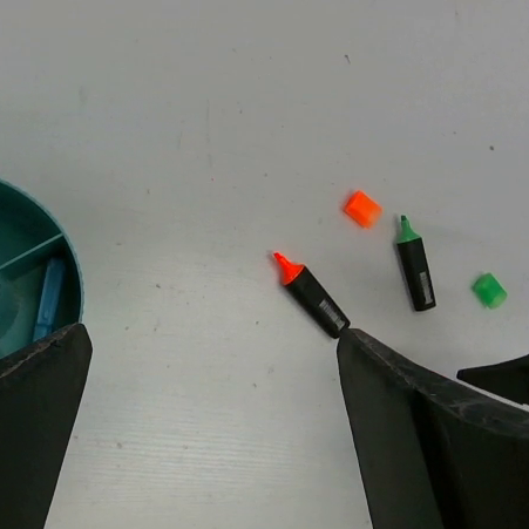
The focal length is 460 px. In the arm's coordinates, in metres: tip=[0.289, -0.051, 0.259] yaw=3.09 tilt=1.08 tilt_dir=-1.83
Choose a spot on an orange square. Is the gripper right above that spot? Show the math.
Orange square: at (363, 208)
Spot straight below the gripper: (116, 348)
Gap right in the image ≈ 0.227 m
Gap up in the image ≈ 0.138 m
Image right, in the arm's axes = (cos(yaw), sin(yaw)) = (cos(3.09), sin(3.09)) = (-0.999, 0.052)
Image up, in the arm's axes = (-sin(yaw), cos(yaw)) = (-0.052, -0.999)
Move = gap right × image right + gap up × image up = 0.227 × (-0.999, 0.052) + 0.138 × (-0.052, -0.999) = (-0.234, -0.126) m
Goal = tip + move = (0.289, -0.051) + (-0.234, -0.126) = (0.055, -0.177) m
Distance to move = √((-0.234)² + (-0.126)²) = 0.266 m
Lined up (within 0.02 m)? 0.266 ≥ 0.02, so no
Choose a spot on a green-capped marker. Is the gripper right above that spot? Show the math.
Green-capped marker: at (415, 264)
Spot straight below the gripper: (116, 348)
Gap right in the image ≈ 0.288 m
Gap up in the image ≈ 0.086 m
Image right, in the arm's axes = (cos(yaw), sin(yaw)) = (cos(3.09), sin(3.09)) = (-0.999, 0.052)
Image up, in the arm's axes = (-sin(yaw), cos(yaw)) = (-0.052, -0.999)
Move = gap right × image right + gap up × image up = 0.288 × (-0.999, 0.052) + 0.086 × (-0.052, -0.999) = (-0.292, -0.071) m
Goal = tip + move = (0.289, -0.051) + (-0.292, -0.071) = (-0.003, -0.122) m
Distance to move = √((-0.292)² + (-0.071)²) = 0.301 m
Lined up (within 0.02 m)? 0.301 ≥ 0.02, so no
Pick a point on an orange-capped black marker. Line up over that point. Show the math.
Orange-capped black marker: at (313, 297)
Spot straight below the gripper: (116, 348)
Gap right in the image ≈ 0.172 m
Gap up in the image ≈ 0.048 m
Image right, in the arm's axes = (cos(yaw), sin(yaw)) = (cos(3.09), sin(3.09)) = (-0.999, 0.052)
Image up, in the arm's axes = (-sin(yaw), cos(yaw)) = (-0.052, -0.999)
Move = gap right × image right + gap up × image up = 0.172 × (-0.999, 0.052) + 0.048 × (-0.052, -0.999) = (-0.174, -0.039) m
Goal = tip + move = (0.289, -0.051) + (-0.174, -0.039) = (0.115, -0.090) m
Distance to move = √((-0.174)² + (-0.039)²) = 0.178 m
Lined up before the move (within 0.02 m)? 0.178 ≥ 0.02, so no
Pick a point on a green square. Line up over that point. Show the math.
Green square: at (489, 290)
Spot straight below the gripper: (116, 348)
Gap right in the image ≈ 0.389 m
Gap up in the image ≈ 0.066 m
Image right, in the arm's axes = (cos(yaw), sin(yaw)) = (cos(3.09), sin(3.09)) = (-0.999, 0.052)
Image up, in the arm's axes = (-sin(yaw), cos(yaw)) = (-0.052, -0.999)
Move = gap right × image right + gap up × image up = 0.389 × (-0.999, 0.052) + 0.066 × (-0.052, -0.999) = (-0.392, -0.046) m
Goal = tip + move = (0.289, -0.051) + (-0.392, -0.046) = (-0.103, -0.097) m
Distance to move = √((-0.392)² + (-0.046)²) = 0.395 m
Lined up before the move (within 0.02 m)? 0.395 ≥ 0.02, so no
